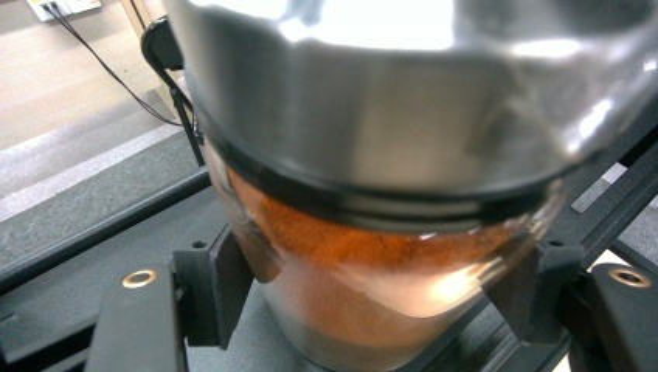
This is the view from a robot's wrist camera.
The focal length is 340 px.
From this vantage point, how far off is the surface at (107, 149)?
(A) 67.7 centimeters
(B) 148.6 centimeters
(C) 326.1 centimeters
(B)
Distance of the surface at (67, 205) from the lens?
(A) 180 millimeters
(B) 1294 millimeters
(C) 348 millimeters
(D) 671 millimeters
(B)
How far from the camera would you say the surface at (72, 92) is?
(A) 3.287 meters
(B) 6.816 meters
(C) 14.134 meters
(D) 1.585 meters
(D)
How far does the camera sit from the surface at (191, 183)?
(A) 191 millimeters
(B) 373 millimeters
(A)
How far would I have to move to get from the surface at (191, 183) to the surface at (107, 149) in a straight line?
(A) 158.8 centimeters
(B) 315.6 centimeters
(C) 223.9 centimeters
(A)
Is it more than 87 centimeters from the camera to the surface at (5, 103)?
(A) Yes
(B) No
(A)
